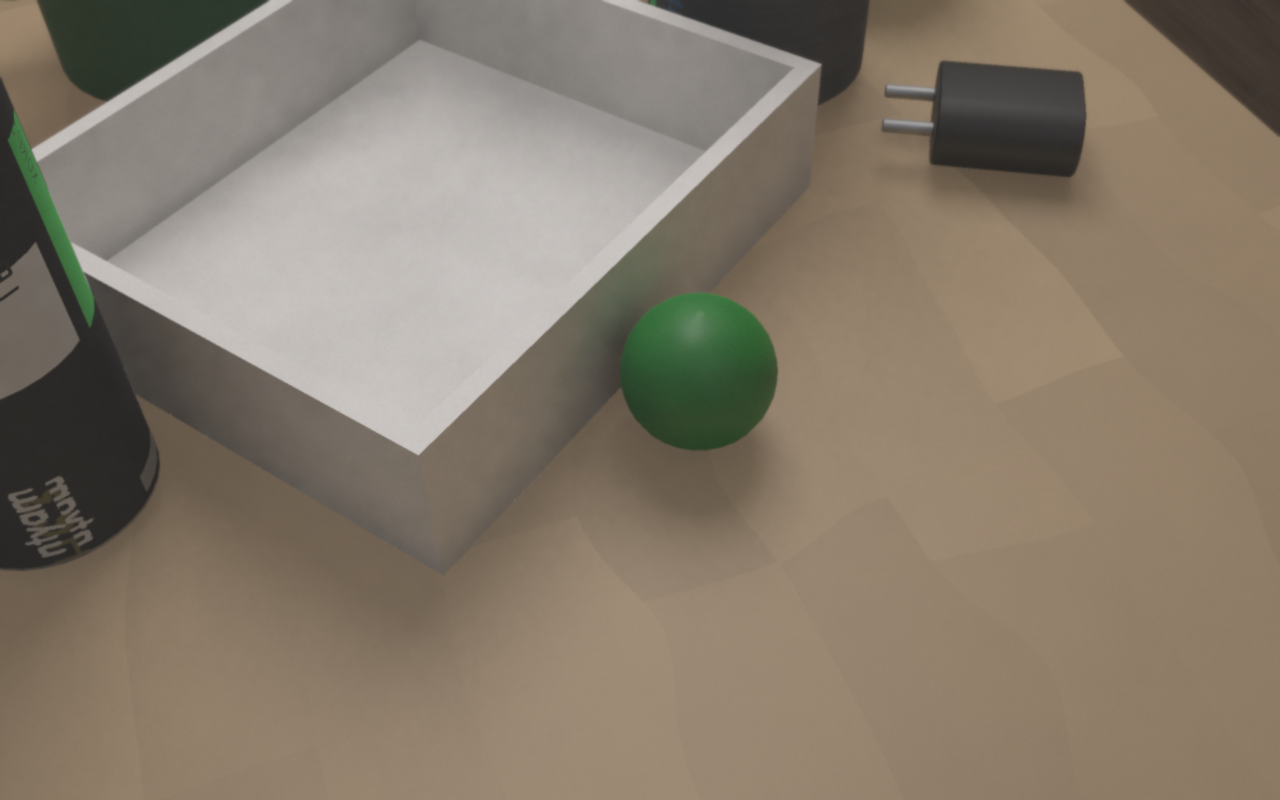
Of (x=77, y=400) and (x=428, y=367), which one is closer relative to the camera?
(x=77, y=400)

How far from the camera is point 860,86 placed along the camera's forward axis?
459mm

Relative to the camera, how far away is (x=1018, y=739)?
0.291 metres

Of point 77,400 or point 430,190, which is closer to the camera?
point 77,400

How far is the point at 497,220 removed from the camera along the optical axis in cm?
40.9

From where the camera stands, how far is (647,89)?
429 mm

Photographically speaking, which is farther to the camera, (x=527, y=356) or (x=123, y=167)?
(x=123, y=167)

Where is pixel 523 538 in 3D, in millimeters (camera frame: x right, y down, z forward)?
(-29, 34, 330)

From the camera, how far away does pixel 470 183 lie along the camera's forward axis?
0.422 meters

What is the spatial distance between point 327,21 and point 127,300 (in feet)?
0.482

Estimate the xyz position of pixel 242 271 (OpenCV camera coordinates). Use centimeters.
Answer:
(-11.6, -3.8, 39.5)

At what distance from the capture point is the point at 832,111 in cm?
45.0

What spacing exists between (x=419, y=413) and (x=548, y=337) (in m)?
0.055

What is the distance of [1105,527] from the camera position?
33.0cm

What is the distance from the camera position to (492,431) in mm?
314

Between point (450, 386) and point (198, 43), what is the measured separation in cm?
16.8

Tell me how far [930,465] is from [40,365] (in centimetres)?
21.1
